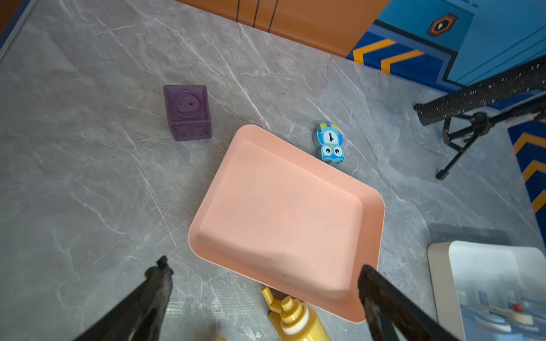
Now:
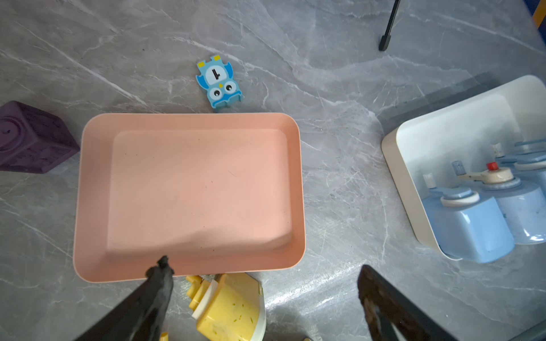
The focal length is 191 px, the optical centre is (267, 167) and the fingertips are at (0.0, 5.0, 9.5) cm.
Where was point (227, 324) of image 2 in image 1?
out of view
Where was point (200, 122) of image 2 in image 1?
[309, 164]
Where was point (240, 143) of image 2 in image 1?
[328, 195]
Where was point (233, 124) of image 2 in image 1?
[331, 178]
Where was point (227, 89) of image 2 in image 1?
[335, 151]
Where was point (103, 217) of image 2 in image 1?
[209, 200]
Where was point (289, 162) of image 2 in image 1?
[361, 229]
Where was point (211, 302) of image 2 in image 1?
[311, 324]
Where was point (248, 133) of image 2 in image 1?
[336, 190]
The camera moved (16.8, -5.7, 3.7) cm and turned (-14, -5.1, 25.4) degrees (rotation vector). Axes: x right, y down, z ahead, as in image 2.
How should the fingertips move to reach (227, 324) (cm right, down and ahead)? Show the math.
In image 1: out of view, so can't triangulate
Estimated depth ≈ 17.7 cm
Right of the camera ≈ -3.7 cm
Down from the camera ≈ 13.6 cm
From the fingertips = (right, down, depth) − fingertips = (-3.7, 13.6, 17.7) − (0.0, 5.0, 9.5) = (-3.7, 8.6, 8.2) cm
Would the fingertips close on that exact spot? no
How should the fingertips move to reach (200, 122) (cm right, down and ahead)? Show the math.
In image 1: (309, 164)
Lens distortion: small
Corrected for the turn = (309, 164) rotated by (14, 5.1, -25.4) degrees = (313, 94)
Disparity in x = 313 − 200 = 113 px
Pixels from centre = 313 − 267 = 46 px
Depth = (focal length × move right − pixels from centre × move ahead) ÷ disparity = (191 × 16.8 − 46 × 3.7) ÷ 113 = (3208.8 − 170.2) ÷ 113 = 3038.6 ÷ 113 = 26.9 cm
Right of the camera ≈ -9.4 cm
Down from the camera ≈ -6.0 cm
From the fingertips = (right, down, depth) − fingertips = (-9.4, -6.0, 26.9) − (0.0, 5.0, 9.5) = (-9.4, -11.0, 17.4) cm
Would the fingertips close on that exact spot? no
